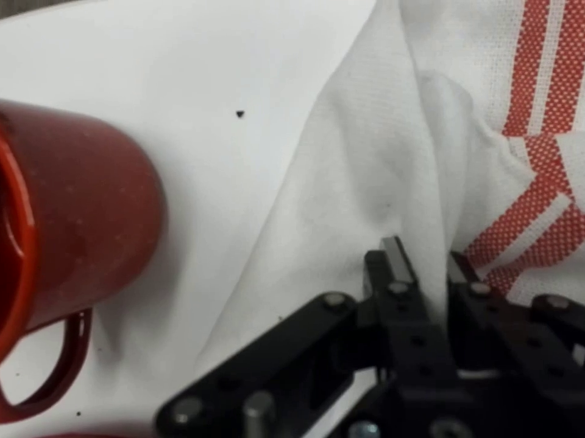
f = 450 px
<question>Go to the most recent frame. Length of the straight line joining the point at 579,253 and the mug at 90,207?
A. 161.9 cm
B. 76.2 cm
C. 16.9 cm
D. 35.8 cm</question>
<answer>C</answer>
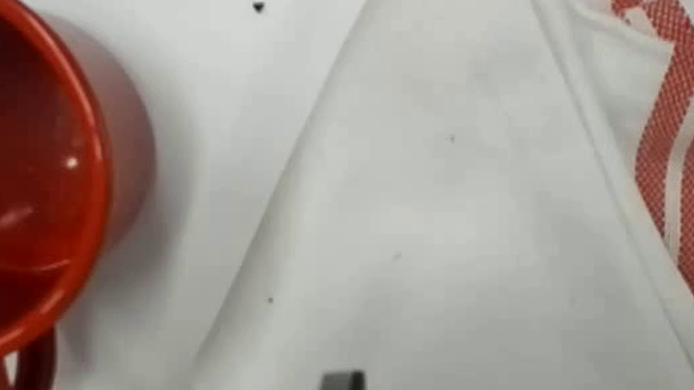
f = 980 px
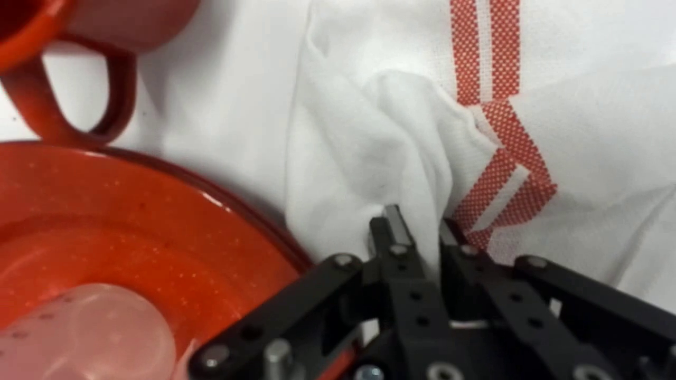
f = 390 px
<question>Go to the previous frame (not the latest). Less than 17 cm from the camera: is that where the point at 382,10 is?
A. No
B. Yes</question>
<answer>A</answer>
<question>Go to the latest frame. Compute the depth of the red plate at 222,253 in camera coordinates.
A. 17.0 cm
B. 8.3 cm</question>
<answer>A</answer>
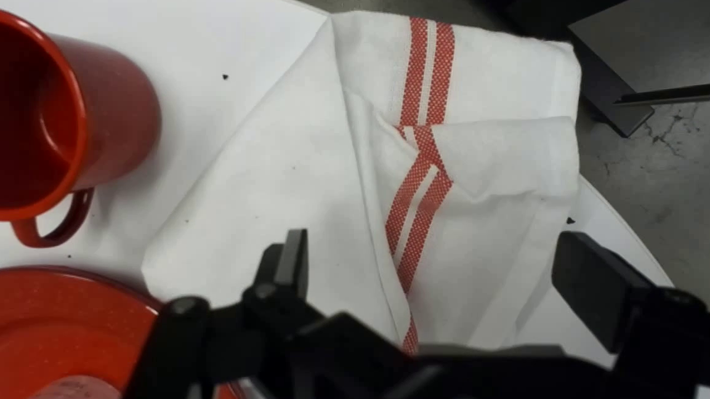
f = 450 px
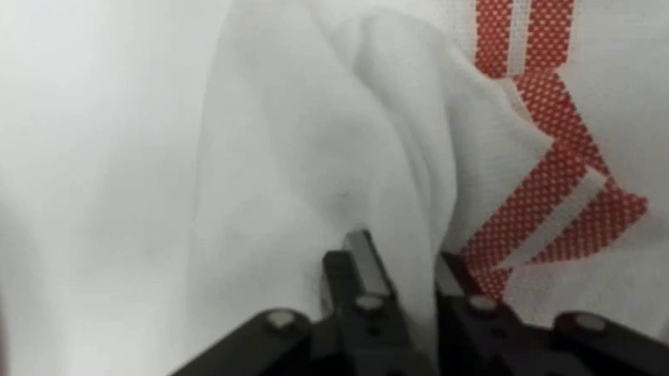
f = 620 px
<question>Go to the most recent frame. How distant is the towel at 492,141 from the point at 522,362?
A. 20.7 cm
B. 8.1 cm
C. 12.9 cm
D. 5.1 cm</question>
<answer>B</answer>
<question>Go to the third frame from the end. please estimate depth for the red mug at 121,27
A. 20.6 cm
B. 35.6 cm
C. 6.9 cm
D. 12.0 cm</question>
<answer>D</answer>
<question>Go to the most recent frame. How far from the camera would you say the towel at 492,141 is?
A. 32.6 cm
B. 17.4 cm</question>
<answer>B</answer>
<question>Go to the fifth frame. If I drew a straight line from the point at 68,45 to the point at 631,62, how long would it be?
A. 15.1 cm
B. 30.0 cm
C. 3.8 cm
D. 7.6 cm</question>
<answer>A</answer>
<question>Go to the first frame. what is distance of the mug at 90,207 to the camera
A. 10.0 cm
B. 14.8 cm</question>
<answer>B</answer>
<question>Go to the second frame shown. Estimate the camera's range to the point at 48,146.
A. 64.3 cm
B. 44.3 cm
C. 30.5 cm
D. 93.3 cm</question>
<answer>C</answer>
